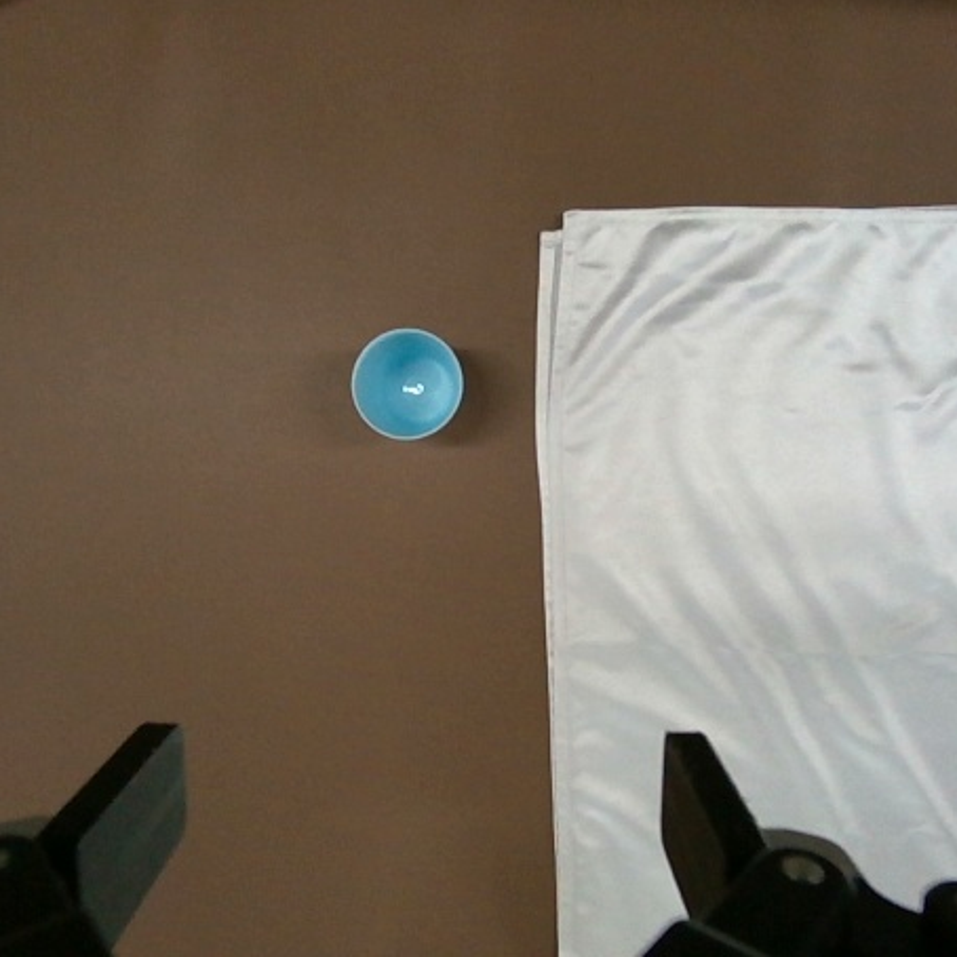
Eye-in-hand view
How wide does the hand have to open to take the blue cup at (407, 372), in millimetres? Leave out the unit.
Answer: 79
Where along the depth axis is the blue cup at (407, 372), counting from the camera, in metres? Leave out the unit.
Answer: 0.607
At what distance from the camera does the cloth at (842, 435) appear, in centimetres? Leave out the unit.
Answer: 63.3
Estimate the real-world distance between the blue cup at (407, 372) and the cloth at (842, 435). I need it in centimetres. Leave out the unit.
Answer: 33.9
